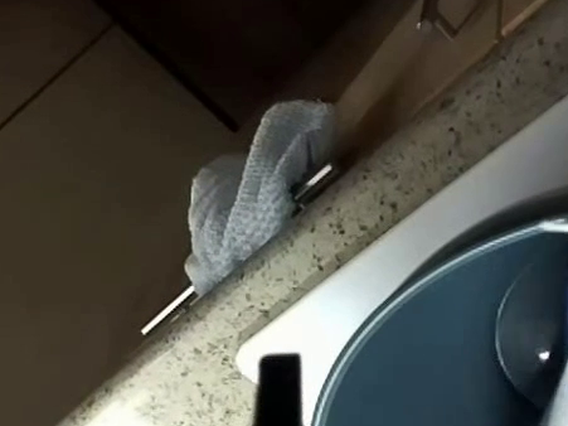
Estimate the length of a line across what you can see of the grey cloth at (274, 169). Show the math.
Physical size ≈ 13.4 cm
Edge pixels: (191, 244), (334, 117)
Apparent size = √((334 - 191)² + (244 - 117)²) = 191 px
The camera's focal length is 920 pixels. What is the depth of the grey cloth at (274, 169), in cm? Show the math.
Depth = focal length · physical size / apparent size = 920 · 13.4 / 191 = 64.5 cm
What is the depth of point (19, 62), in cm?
105.3
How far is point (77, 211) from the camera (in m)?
0.984
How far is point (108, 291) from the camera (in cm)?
94.7
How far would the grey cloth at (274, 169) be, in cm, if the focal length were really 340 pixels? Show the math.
Depth = focal length · physical size / apparent size = 340 · 13.4 / 191 = 23.9 cm
